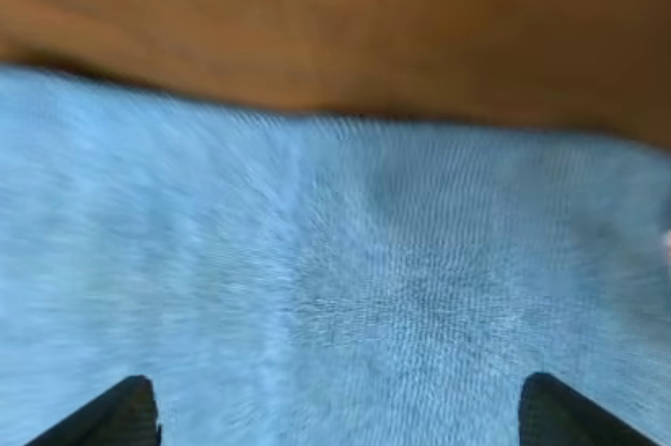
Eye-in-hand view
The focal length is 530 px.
Measure how far the blue cloth located at (x=337, y=271) is from the gripper's fingertips. I need it in m. Answer: 0.086 metres
